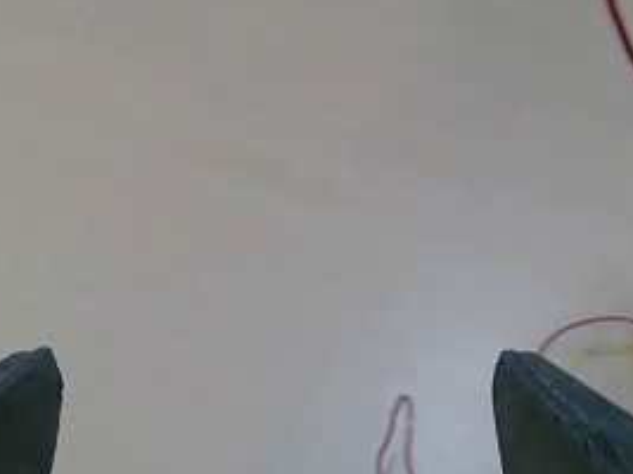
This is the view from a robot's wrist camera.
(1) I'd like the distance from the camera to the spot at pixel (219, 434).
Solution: 13.8 in
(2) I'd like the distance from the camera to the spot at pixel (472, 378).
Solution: 14.1 in
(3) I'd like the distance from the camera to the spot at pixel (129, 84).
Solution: 17.9 in
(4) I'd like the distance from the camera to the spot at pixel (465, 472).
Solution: 13.3 in
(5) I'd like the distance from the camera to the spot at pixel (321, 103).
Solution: 17.4 in
